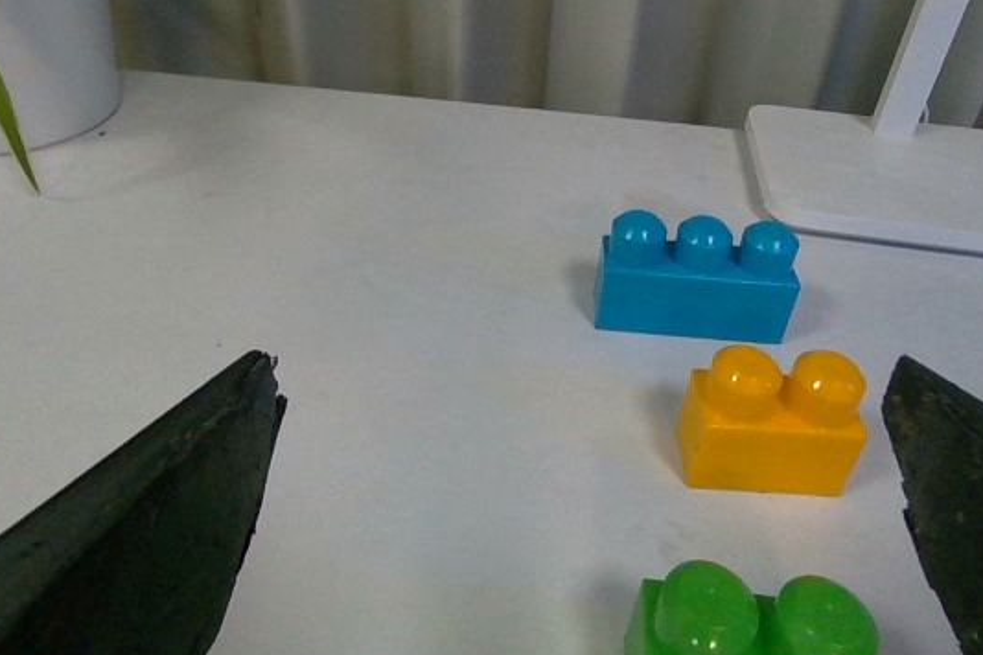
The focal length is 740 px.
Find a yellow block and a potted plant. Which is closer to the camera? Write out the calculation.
Yellow block: at (775, 425), depth ≈ 28.5 cm
Potted plant: at (19, 34), depth ≈ 45.7 cm
Depths: 28.5 < 45.7
Answer: yellow block
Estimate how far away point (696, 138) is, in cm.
59.6
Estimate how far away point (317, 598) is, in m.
0.259
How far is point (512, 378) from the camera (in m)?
0.356
